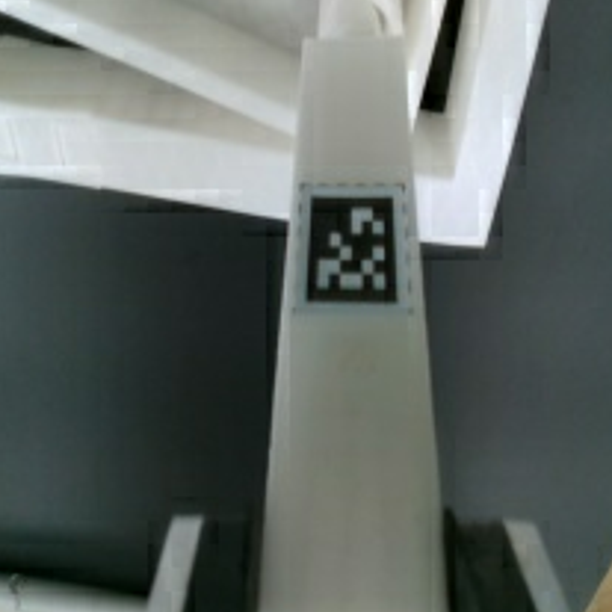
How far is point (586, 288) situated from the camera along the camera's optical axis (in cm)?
25.6

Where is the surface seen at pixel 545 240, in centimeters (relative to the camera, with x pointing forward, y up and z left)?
(24.5, 1.9, -12.7)

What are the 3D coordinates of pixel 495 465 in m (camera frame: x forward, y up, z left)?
(0.323, -0.062, -0.132)

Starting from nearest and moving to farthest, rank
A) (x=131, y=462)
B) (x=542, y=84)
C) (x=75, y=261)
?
(x=542, y=84)
(x=75, y=261)
(x=131, y=462)

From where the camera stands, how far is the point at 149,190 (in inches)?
8.26

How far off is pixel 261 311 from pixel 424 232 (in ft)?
0.355

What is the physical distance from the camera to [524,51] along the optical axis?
6.80 inches

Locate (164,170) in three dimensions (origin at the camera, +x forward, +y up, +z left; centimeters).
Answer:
(20.5, 3.3, 6.2)

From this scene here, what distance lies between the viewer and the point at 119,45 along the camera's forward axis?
0.599 ft

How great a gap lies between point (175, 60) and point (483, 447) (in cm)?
24.2

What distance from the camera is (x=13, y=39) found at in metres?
0.217

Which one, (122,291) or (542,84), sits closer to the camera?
(542,84)

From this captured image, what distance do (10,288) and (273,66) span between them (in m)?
0.191

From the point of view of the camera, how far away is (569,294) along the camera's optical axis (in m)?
0.258

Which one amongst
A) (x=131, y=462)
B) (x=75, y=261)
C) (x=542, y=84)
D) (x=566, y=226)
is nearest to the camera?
(x=542, y=84)

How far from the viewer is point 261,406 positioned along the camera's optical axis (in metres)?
0.315

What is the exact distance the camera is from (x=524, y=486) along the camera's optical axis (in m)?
0.330

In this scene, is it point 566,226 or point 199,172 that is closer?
point 199,172

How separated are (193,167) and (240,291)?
7.7 cm

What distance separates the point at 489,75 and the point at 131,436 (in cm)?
27.0

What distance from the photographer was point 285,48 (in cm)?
20.6

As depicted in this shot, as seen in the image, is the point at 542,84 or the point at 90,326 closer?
the point at 542,84

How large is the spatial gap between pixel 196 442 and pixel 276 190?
6.61 inches
